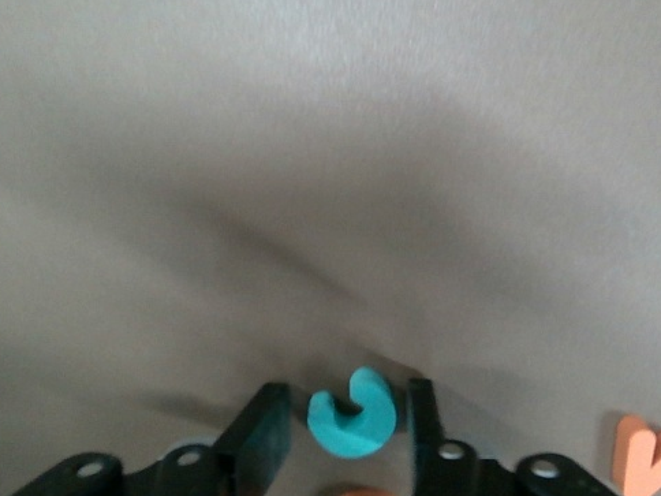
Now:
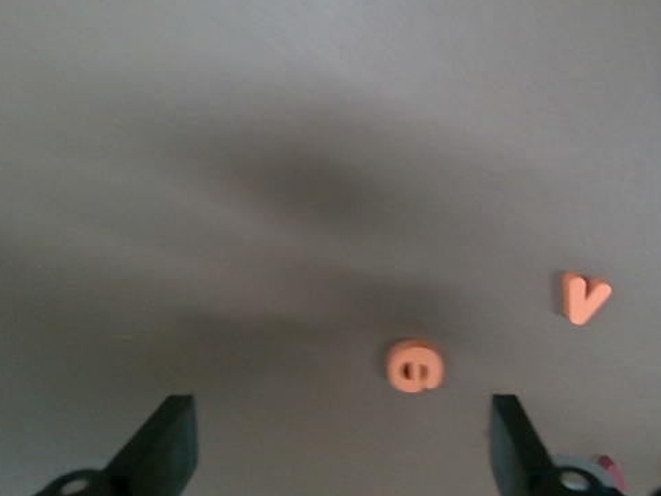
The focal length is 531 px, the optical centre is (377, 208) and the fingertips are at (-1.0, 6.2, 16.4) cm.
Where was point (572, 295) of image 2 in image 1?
[633, 456]
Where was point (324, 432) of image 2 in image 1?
out of view
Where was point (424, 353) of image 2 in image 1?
out of view
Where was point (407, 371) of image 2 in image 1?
out of view
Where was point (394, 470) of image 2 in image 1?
out of view
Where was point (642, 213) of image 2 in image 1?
out of view
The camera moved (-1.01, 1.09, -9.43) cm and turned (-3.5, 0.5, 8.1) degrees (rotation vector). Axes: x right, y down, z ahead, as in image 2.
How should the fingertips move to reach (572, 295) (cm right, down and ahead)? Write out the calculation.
Match in image 1: (633, 456)
Lens distortion: small
Corrected for the turn = (633, 456) rotated by (3.5, -0.5, -8.1) degrees = (650, 380)
Parallax in y = 380 - 295 = 85 px
Pixels from centre = 380 - 208 = 172 px
Depth = (focal length * move down - pixels from centre * move ahead) / parallax = (531 * 1.09 - 172 * (-9.43)) / 85 = (578.79 - (-1621.96)) / 85 = 2200.75 / 85 = 25.9 cm
Right of the camera = (x - centre x) * depth / focal length = (572 - 377) * 25.9 / 531 = 9.5 cm
Down from the camera = (y - centre y) * depth / focal length = (295 - 208) * 25.9 / 531 = 4.2 cm
Offset = (right, down, depth) - fingertips = (9.5, 4.2, 25.9) - (-1.0, 6.2, 16.4) = (10.5, -2.0, 9.5) cm
If I closed now, would that point be between the fingertips? no
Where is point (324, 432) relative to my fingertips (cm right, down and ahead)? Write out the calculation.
Match in image 1: out of view, so can't triangulate
Estimated depth ≈ 26.7 cm
Right of the camera = (x - centre x) * depth / focal length = (324 - 377) * 26.7 / 531 = -2.7 cm
Down from the camera = (y - centre y) * depth / focal length = (432 - 208) * 26.7 / 531 = 11.3 cm
Offset = (right, down, depth) - fingertips = (-2.7, 11.3, 26.7) - (-1.0, 6.2, 16.4) = (-1.7, 5.1, 10.3) cm
If I closed now, would that point be between the fingertips? no
